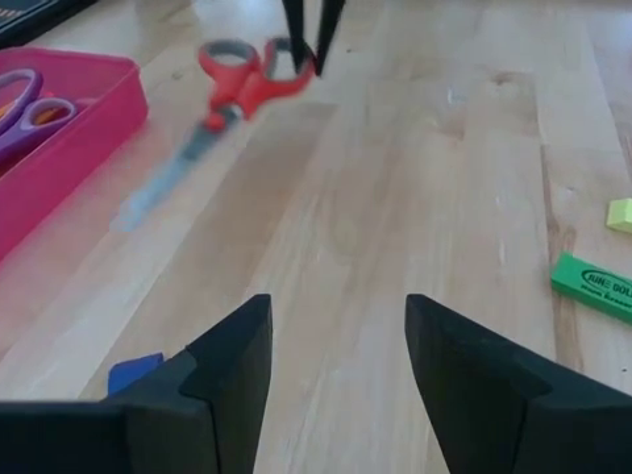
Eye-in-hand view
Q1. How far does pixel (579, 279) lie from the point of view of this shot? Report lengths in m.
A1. 0.197

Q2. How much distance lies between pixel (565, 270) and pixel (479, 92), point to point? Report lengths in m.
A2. 0.174

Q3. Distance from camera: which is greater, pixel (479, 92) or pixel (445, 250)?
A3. pixel (479, 92)

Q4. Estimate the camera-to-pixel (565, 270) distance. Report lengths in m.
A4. 0.201

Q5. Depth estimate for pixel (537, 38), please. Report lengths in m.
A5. 0.380

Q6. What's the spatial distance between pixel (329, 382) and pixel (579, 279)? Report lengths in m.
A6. 0.124

